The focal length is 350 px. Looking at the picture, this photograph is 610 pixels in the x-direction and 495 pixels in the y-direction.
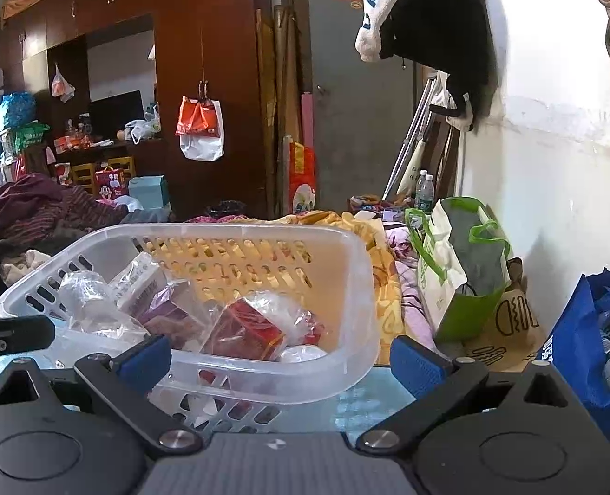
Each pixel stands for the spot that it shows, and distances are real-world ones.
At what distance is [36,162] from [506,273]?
321.7 centimetres

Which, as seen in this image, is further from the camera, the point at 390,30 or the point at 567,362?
the point at 390,30

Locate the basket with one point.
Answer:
(346, 298)

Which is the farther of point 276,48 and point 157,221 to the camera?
point 276,48

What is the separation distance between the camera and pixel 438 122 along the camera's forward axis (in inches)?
59.38

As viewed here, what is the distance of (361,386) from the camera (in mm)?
295

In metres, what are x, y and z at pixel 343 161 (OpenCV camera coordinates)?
(0.294, -0.657, 2.574)

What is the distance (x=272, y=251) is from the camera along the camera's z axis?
321 mm

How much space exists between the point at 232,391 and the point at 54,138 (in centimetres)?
327.6

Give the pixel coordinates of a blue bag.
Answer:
(583, 354)

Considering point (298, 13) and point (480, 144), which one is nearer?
point (480, 144)

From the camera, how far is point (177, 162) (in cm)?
237.2

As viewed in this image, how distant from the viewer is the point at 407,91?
2325mm

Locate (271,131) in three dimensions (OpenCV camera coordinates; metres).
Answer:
(-0.233, -0.831, 2.385)

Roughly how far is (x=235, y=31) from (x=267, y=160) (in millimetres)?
948

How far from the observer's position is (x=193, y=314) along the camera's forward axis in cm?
24.8

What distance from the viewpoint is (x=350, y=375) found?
0.513 feet

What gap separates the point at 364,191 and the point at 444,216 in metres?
1.966

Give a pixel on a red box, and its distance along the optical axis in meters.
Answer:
[253, 331], 0.201 meters

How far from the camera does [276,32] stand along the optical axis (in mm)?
2237
